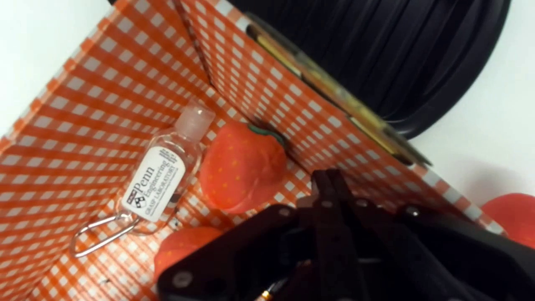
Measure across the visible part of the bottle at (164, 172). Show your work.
True span ≈ 11.8 cm
Endpoints: (111, 240), (213, 112)
Apparent span = √((213 − 111)² + (240 − 112)²) = 164 px
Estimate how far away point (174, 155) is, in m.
0.200
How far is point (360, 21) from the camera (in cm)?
21.1
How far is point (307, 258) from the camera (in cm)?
12.8
